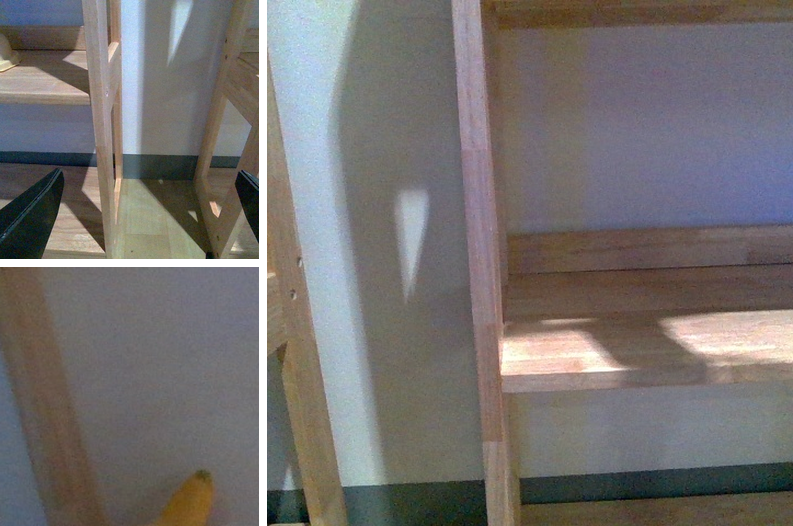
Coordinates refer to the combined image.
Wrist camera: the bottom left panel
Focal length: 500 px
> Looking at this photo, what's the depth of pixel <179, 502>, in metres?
0.418 m
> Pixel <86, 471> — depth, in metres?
0.493 m
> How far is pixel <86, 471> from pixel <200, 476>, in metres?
0.117 m
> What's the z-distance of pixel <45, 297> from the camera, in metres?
0.489 m
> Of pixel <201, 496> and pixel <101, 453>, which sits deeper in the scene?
pixel <101, 453>
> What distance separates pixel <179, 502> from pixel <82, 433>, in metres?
0.128 m
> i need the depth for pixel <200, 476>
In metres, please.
0.442 m
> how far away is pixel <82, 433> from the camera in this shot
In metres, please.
0.494 m
